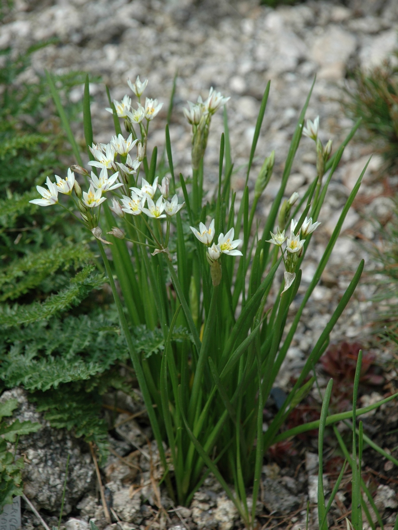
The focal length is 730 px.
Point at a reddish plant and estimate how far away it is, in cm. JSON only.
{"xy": [346, 371], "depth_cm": 65.7}
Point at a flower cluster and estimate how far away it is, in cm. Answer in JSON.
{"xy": [201, 122], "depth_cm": 50.5}
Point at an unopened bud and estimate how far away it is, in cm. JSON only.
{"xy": [264, 174], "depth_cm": 53.7}
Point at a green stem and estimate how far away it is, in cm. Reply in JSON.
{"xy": [137, 365], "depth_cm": 51.0}
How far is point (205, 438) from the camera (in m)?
0.553
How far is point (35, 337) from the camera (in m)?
0.582
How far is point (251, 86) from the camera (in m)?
0.984
